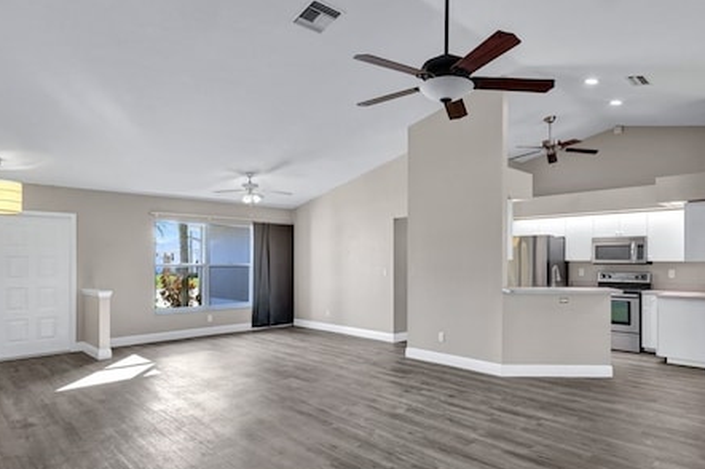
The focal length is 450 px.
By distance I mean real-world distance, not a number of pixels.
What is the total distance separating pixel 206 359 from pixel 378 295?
306cm

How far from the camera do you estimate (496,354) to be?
530cm

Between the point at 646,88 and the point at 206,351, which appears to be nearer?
the point at 646,88

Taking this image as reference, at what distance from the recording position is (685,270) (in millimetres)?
6467

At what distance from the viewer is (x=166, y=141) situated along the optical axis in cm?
578

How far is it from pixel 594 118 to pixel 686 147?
1400 millimetres

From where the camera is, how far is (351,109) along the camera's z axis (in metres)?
5.59

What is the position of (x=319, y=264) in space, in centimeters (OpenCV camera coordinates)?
(-65, 63, 929)

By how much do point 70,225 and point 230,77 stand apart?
437 cm

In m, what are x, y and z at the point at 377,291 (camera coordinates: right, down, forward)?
(0.45, 1.03, 8.00)

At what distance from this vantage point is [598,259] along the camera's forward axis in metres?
7.05

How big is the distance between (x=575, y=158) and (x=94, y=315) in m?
7.95

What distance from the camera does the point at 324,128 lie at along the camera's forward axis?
19.8 feet

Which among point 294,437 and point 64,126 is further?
point 64,126

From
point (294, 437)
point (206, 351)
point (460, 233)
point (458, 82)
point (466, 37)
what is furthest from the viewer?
point (206, 351)

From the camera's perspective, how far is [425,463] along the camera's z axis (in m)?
2.97

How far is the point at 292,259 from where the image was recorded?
32.7 ft

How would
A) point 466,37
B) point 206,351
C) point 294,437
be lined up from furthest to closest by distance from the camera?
point 206,351 → point 466,37 → point 294,437

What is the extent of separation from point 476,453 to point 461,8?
138 inches

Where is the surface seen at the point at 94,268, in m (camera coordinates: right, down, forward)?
(-4.12, 0.58, 7.45)

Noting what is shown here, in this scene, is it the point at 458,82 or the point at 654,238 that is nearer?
the point at 458,82

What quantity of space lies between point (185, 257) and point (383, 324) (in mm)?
3942

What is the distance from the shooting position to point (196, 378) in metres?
5.34
